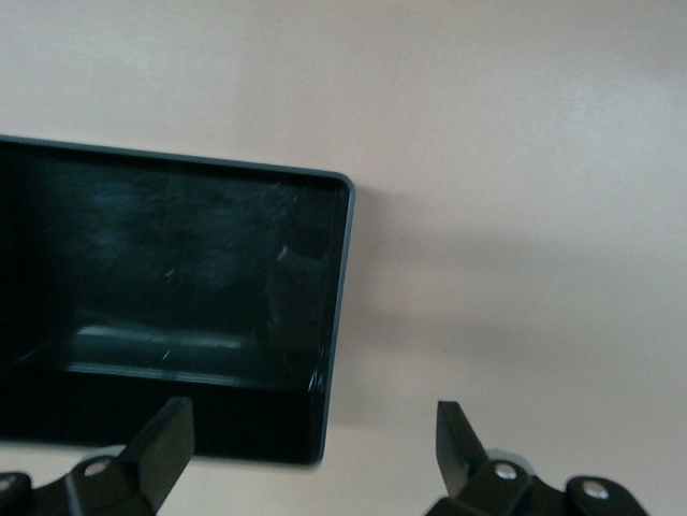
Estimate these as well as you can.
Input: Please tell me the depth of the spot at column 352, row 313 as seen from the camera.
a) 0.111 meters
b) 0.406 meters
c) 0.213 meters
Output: b)
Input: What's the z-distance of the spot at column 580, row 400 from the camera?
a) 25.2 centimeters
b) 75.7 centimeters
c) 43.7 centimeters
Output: c)
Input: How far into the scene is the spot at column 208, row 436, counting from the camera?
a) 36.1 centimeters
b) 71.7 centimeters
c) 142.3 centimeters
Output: a)
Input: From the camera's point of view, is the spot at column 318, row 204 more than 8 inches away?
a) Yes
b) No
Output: a)
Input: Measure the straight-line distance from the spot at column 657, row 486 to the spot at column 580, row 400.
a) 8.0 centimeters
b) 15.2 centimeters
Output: b)
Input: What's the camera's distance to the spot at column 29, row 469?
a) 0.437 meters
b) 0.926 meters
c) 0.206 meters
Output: a)
